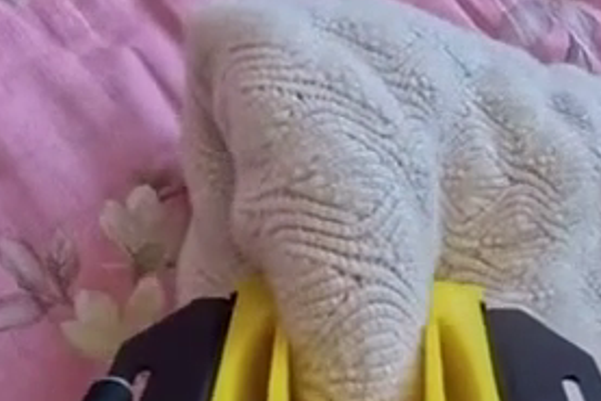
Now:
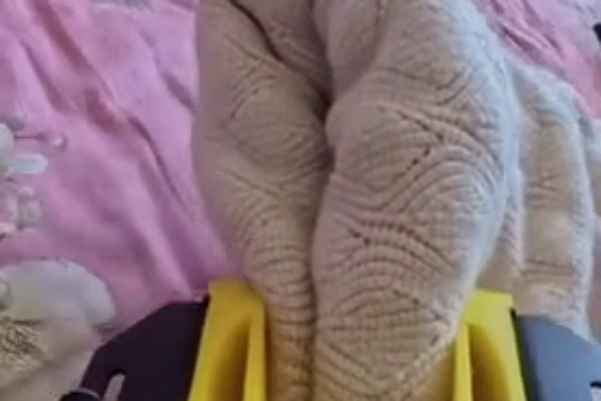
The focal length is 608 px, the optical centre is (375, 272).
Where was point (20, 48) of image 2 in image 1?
[134, 60]
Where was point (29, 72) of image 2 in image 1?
[154, 93]
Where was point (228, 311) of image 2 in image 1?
moved
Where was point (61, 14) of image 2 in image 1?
out of view
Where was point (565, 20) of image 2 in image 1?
out of view
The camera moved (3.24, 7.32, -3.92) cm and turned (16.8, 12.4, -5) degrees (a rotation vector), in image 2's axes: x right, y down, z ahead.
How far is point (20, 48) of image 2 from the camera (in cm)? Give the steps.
In image 1: (134, 60)
Lens distortion: too large to triangulate
Depth ≈ 23.2 cm
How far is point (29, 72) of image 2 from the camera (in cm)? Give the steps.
In image 1: (154, 93)
Lens distortion: too large to triangulate
Depth ≈ 22.8 cm
